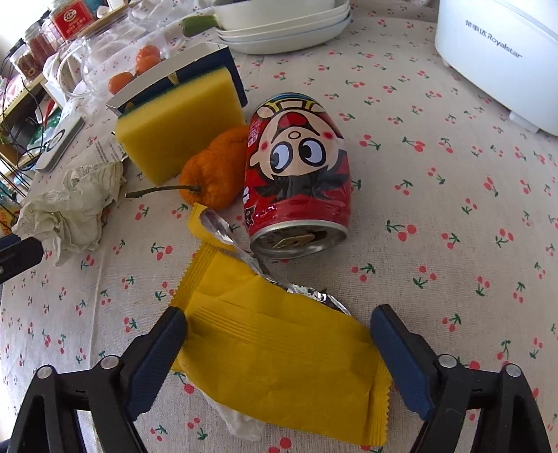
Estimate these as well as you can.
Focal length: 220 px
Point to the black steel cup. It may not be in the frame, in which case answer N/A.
N/A
Could you estimate how far the red drink can is from the camera? (in mm) Just the number. It may not be in the frame, in which case answer N/A.
105
Find the real distance, not the image one, between the surface at (x=471, y=297) and the surface at (x=307, y=211). (in mm) Just the number.
105
Tell me how far into the scene the surface at (x=395, y=46) sits, measured from the camera. (in mm) Just the number.
230
Does this frame include the torn yellow wrapper?
Yes
Give the pixel coordinates of a yellow sponge. It may not be in the frame, in which case answer N/A.
(x=181, y=128)
